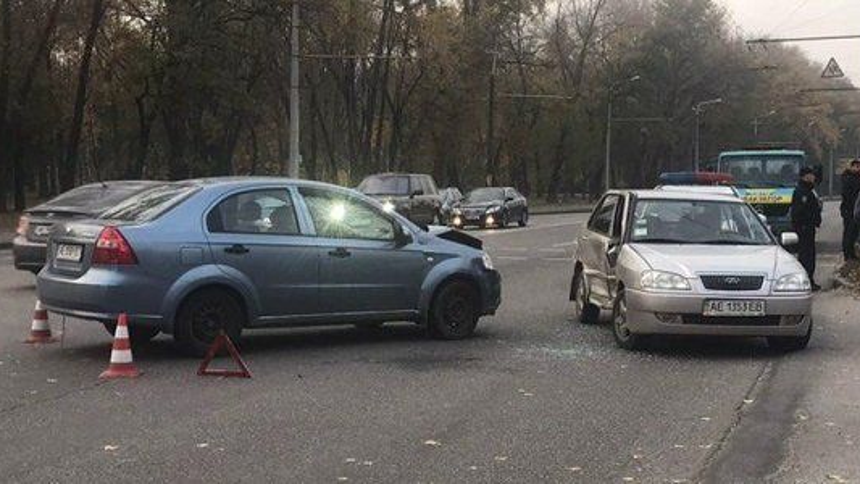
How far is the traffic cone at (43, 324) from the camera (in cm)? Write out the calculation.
Opposite edges: (40, 300), (32, 343)
Real size: about 37.8 cm
Apparent size = sqrt((40 - 32)^2 + (343 - 300)^2) = 44 px
Focal length: about 1160 px
Distance = focal length * real size / apparent size = 1160 * 37.8 / 44 = 996.5 cm
